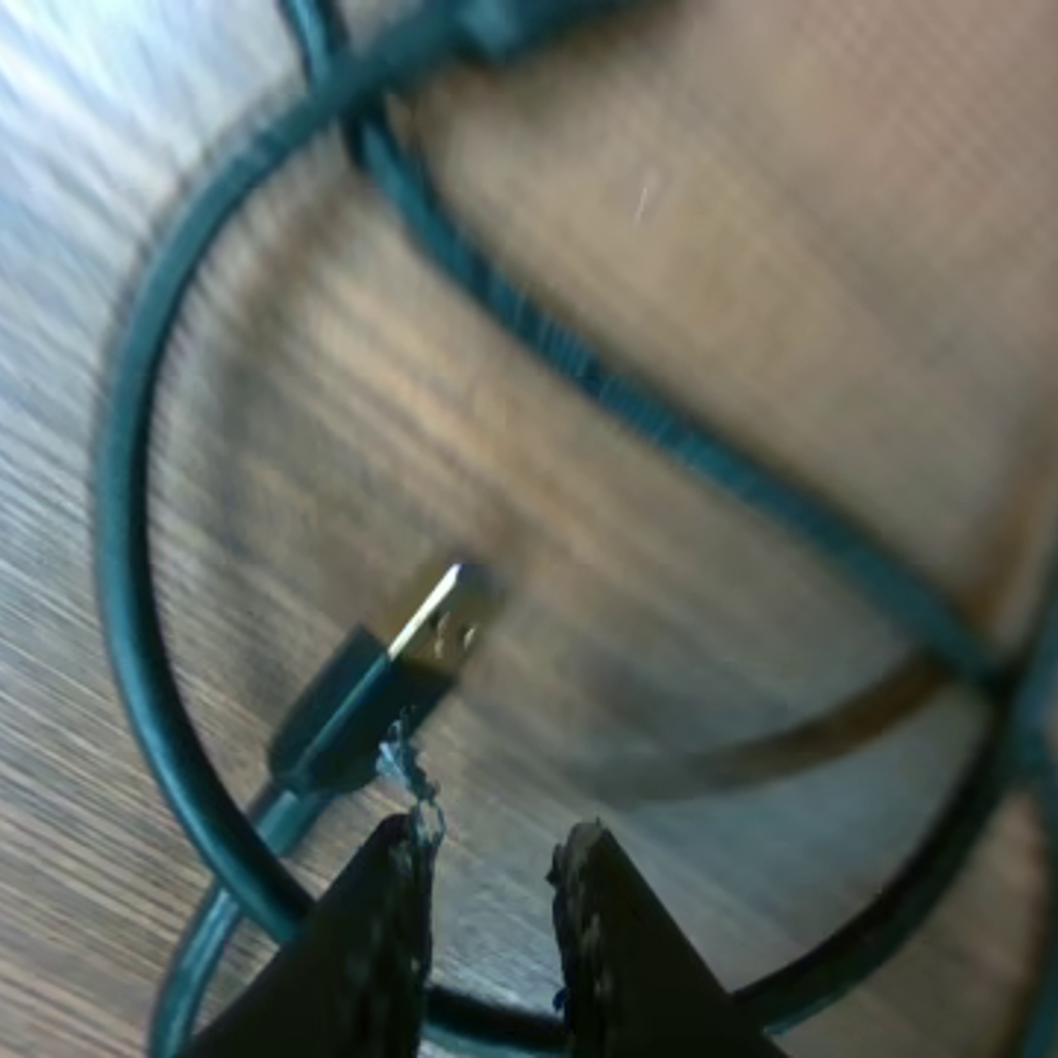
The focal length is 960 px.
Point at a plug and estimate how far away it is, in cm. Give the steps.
Pixel: (383, 680)
Edge pixels: (289, 789), (480, 569)
Size in the image = √((480 - 289)² + (789 - 569)²) = 291 px
Physical size ≈ 3.7 cm
Depth = focal length × physical size / size in the image = 960 × 3.7 / 291 = 12.2 cm
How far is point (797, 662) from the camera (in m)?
0.122
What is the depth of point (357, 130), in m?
0.101
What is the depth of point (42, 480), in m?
0.109
